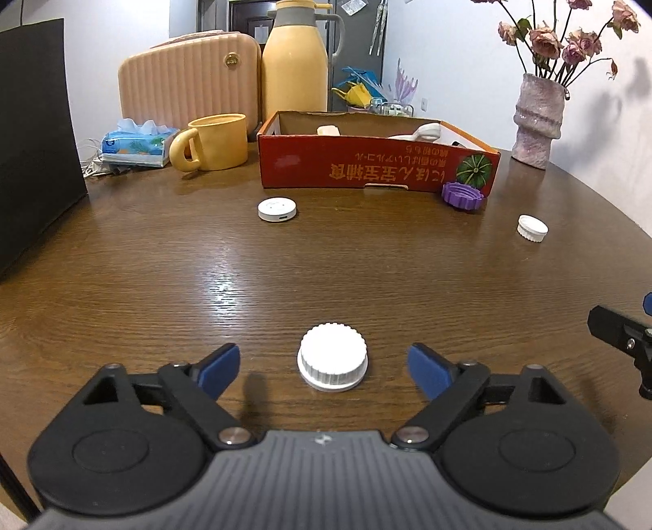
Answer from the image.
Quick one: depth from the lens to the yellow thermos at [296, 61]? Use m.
Somewhere near 0.483 m.
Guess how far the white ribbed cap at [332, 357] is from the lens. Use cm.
16.1 cm.
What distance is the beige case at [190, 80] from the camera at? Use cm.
Approximately 46.7 cm.
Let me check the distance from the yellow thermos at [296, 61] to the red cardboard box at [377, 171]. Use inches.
Roughly 12.8 in.
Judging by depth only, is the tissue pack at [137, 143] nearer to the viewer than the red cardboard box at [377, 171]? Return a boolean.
false
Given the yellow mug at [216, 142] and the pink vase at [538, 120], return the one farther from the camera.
The pink vase is further.
